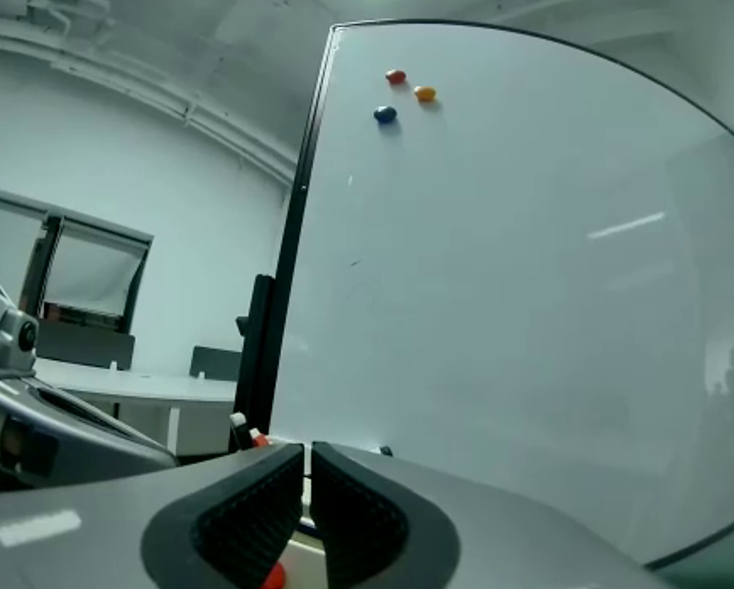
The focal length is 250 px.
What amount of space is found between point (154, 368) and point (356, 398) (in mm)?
1994

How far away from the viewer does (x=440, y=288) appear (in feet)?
0.820

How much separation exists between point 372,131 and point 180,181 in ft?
7.003

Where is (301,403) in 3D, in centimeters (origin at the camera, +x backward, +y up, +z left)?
(-22.8, -10.6, 6.1)

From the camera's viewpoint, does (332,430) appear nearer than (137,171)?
Yes

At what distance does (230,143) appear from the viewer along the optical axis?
71.16 inches

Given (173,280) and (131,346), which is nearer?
(131,346)

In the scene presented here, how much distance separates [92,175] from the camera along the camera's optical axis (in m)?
1.123

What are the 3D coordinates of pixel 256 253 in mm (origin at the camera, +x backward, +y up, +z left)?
(-2184, 397, 996)

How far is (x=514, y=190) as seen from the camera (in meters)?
0.275

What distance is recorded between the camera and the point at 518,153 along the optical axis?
289mm

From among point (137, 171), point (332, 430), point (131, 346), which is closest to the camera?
point (332, 430)

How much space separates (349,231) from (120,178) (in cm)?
220.0

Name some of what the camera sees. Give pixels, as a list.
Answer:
- red knob (271,581)

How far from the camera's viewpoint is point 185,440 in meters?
1.474

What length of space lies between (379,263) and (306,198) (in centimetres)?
12.0

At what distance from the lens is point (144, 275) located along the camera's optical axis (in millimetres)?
1436

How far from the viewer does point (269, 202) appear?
91.74 inches
